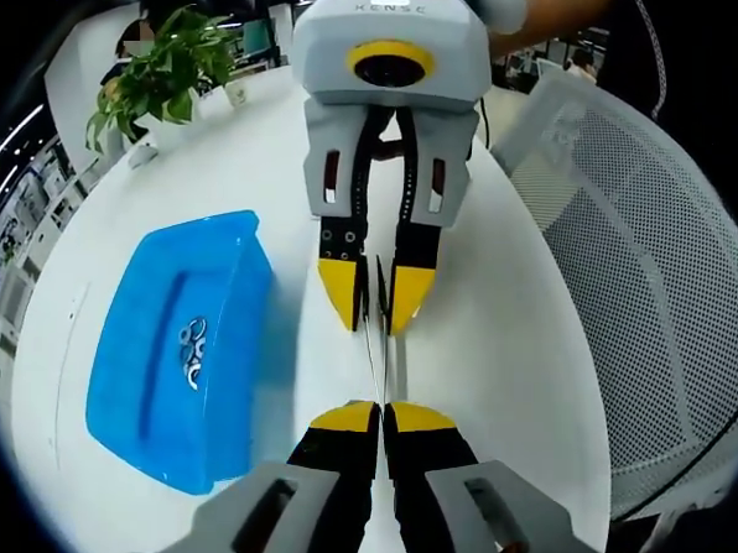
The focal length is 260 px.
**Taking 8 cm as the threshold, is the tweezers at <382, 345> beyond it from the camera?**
yes

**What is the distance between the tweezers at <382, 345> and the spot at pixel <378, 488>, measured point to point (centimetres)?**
I get 8.5 cm.

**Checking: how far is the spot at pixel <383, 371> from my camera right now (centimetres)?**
Maybe 14.4 cm.

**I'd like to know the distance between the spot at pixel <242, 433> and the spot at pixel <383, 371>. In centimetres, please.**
Around 9.1 cm, point to point.

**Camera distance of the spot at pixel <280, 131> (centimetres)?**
Somewhere near 36.7 cm.

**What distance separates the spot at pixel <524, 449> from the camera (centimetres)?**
10.6 cm or so.

